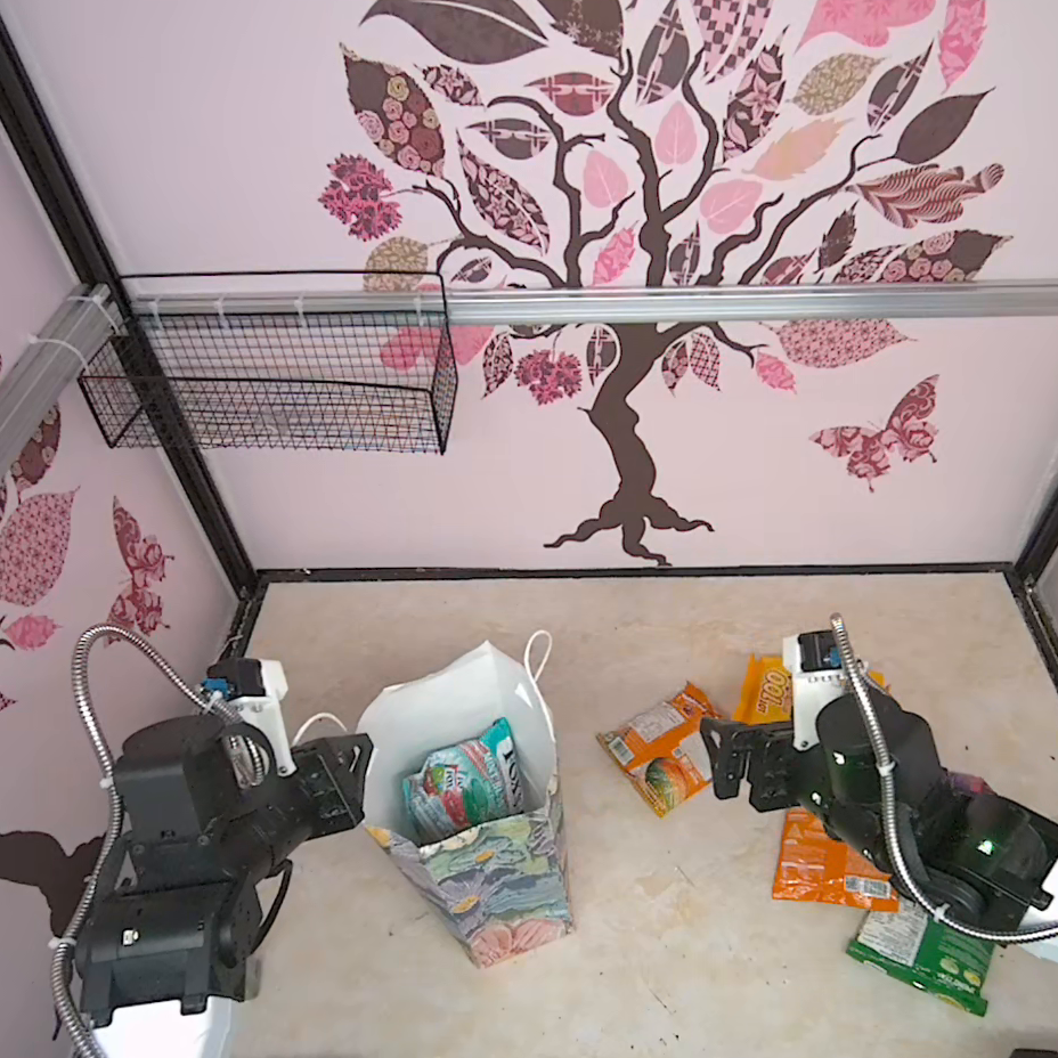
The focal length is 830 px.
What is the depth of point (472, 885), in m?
0.74
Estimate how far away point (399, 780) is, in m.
0.83
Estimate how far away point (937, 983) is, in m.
0.83
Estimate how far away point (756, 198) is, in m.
0.88
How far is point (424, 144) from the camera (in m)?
0.82
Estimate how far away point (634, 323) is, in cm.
99.0
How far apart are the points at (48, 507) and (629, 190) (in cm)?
67.9
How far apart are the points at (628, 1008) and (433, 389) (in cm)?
66.0
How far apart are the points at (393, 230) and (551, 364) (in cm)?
23.1
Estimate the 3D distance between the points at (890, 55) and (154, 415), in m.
0.89
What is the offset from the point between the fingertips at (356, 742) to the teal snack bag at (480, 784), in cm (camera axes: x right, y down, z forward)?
7.9, 6.6, 18.1
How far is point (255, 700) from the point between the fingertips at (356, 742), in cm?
11.8
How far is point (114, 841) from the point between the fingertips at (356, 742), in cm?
23.2
